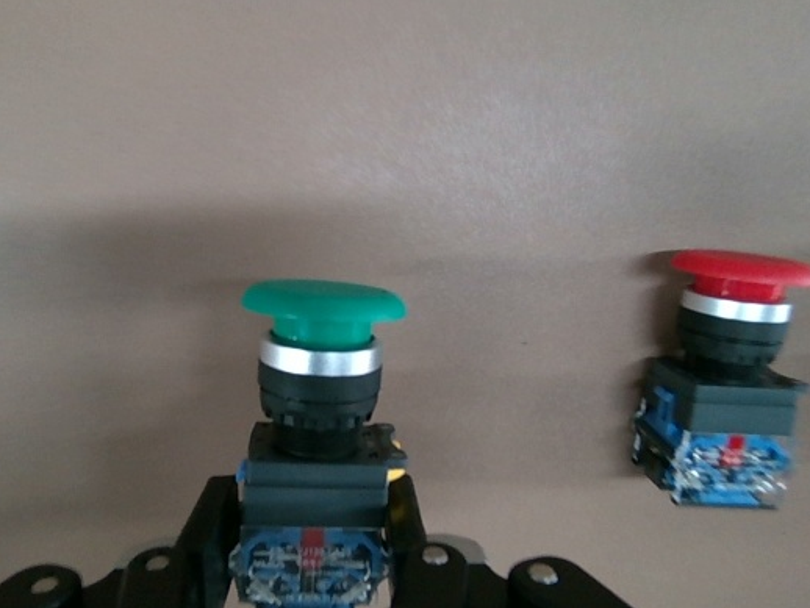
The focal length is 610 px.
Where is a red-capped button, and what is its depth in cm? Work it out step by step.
Pixel: (732, 275)
Opposite edges: (742, 301), (748, 254)
Apparent span = sqrt((748 - 742)**2 + (301 - 254)**2) = 47 px
Physical span ~ 1.4 cm
Distance = focal length * physical span / apparent span = 610 * 1.4 / 47 = 18.2 cm
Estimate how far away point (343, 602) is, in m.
0.14
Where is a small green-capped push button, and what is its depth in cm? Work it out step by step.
Pixel: (319, 314)
Opposite edges: (253, 311), (400, 319)
Apparent span = sqrt((400 - 253)**2 + (319 - 311)**2) = 147 px
Physical span ~ 3.4 cm
Distance = focal length * physical span / apparent span = 610 * 3.4 / 147 = 14.1 cm
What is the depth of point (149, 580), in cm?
10.9
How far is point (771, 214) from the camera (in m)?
0.20
